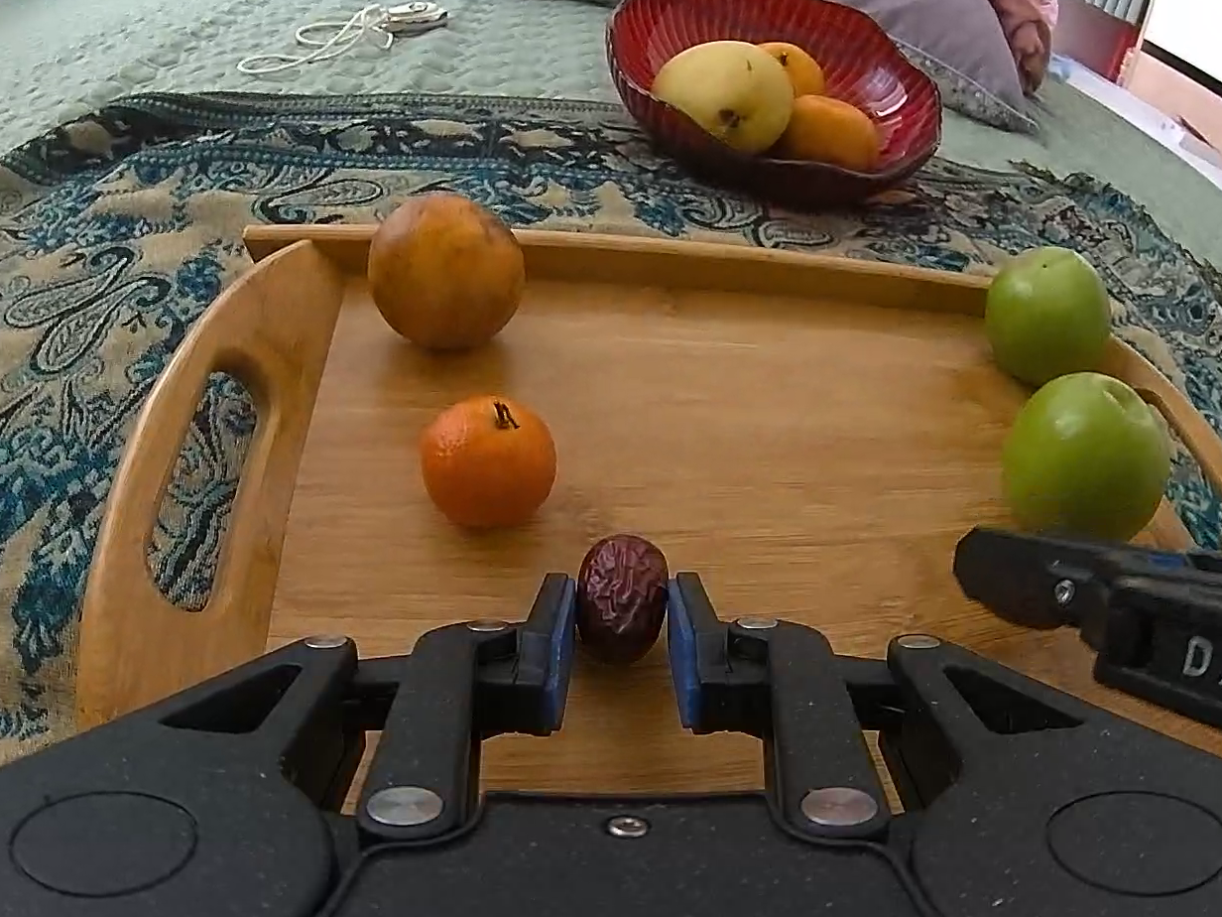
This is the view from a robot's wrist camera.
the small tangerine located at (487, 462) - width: 34 millimetres
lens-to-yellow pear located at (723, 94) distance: 363 millimetres
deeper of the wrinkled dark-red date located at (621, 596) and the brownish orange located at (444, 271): the brownish orange
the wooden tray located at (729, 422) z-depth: 237 millimetres
